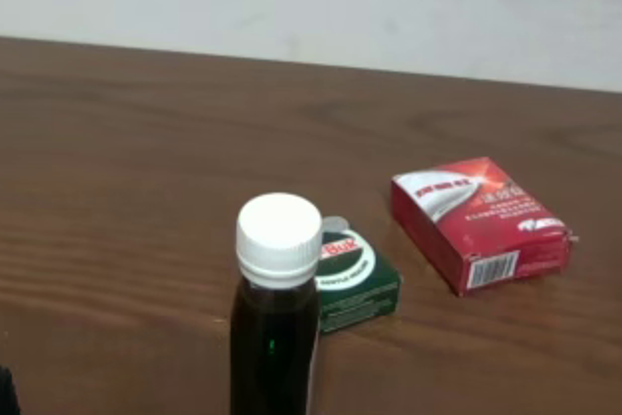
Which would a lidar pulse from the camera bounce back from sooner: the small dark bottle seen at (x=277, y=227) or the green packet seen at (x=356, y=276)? The small dark bottle
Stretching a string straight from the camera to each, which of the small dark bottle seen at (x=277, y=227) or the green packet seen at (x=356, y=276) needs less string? The small dark bottle
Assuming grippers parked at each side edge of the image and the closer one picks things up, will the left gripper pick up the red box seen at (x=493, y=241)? No
